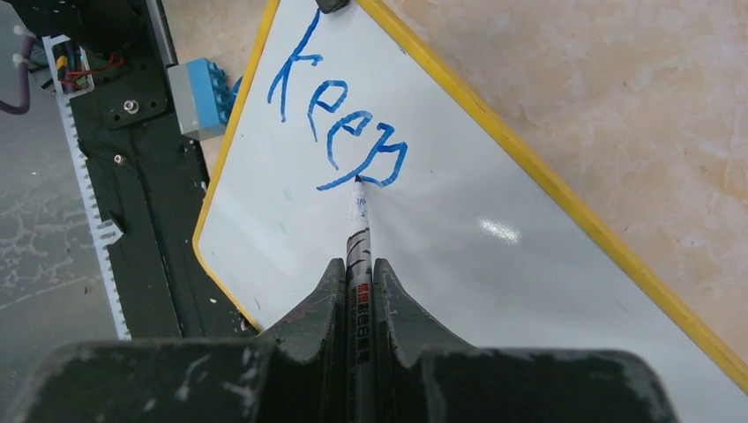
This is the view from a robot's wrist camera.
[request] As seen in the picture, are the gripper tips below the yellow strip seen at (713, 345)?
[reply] No.
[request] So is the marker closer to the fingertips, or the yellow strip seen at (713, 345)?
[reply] closer: the marker
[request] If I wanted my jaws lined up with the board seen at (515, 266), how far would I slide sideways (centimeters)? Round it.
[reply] Roughly 7 centimeters to the right for the board.
